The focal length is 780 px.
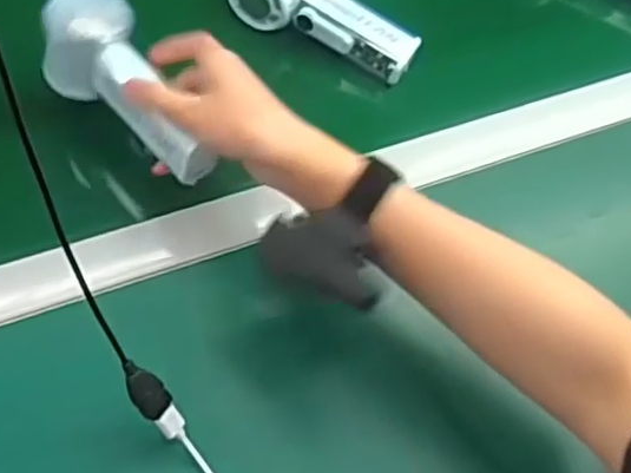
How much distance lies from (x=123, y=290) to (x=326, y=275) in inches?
5.37

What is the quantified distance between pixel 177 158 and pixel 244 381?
0.145m

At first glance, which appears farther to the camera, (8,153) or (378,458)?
(8,153)

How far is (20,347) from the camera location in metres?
0.453

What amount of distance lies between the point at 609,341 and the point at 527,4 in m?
0.465

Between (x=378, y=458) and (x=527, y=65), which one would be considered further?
(x=527, y=65)

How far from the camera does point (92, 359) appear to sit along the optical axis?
46.1cm

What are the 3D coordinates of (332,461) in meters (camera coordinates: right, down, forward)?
(0.009, 0.133, 0.472)

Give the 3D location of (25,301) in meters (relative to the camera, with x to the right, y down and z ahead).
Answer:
(-0.170, 0.038, 0.446)

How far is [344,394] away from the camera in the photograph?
1.561 feet

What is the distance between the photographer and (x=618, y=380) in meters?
0.401

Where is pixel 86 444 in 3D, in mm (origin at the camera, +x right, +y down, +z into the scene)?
(-134, 121, 452)

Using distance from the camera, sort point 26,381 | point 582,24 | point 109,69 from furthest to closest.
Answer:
1. point 582,24
2. point 109,69
3. point 26,381

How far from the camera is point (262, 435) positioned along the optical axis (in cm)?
47.8

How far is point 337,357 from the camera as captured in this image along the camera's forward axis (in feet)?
1.566

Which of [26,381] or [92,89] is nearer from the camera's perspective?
[26,381]

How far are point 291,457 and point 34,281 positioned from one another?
185mm

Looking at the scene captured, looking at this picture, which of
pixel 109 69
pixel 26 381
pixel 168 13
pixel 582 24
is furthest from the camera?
pixel 168 13

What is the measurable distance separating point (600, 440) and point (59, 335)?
0.986ft

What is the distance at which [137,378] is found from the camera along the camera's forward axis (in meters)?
0.429

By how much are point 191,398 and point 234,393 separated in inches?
1.03

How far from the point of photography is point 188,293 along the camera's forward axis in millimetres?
481

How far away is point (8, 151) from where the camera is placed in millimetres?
790
